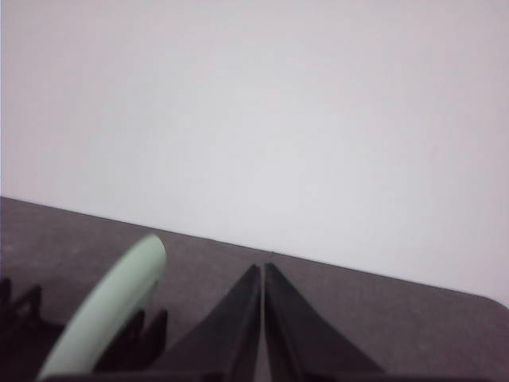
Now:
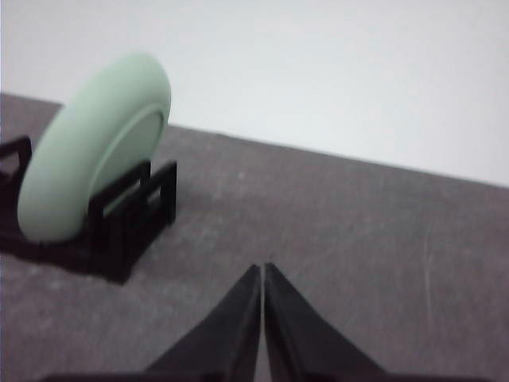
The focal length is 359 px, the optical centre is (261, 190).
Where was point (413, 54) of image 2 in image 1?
[381, 182]
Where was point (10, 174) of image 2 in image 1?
[21, 315]
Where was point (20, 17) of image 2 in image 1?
[35, 139]
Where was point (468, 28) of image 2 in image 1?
[427, 163]
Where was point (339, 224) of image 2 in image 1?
hidden
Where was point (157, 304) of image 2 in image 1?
out of view
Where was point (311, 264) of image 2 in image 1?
out of view
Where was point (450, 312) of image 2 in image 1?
out of view
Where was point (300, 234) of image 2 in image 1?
hidden
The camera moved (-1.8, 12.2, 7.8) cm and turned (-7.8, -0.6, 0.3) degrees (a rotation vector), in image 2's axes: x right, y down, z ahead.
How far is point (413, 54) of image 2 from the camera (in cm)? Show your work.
Match in image 1: (381, 182)
Lens distortion: small
Without the rotation = (381, 182) rotated by (7.8, 0.6, -0.3) degrees = (387, 132)
Shift in y = 132 - 54 = 78 px
Pixels from centre = 132 - 190 = -58 px
Depth = (focal length * move down - pixels from centre * move ahead) / shift = (359 * 12.2 - (-58) * 7.8) / 78 = (4379.8 - (-452.4)) / 78 = 4832.2 / 78 = 62.0 cm
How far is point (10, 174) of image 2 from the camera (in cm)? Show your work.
Match in image 1: (21, 315)
Lens distortion: small
Without the rotation = (21, 315) rotated by (7.8, 0.6, -0.3) degrees = (36, 263)
Shift in y = 263 - 174 = 89 px
Pixels from centre = 263 - 190 = 73 px
Depth = (focal length * move down - pixels from centre * move ahead) / shift = (359 * 12.2 - 73 * 7.8) / 89 = (4379.8 - 569.4) / 89 = 3810.4 / 89 = 42.8 cm
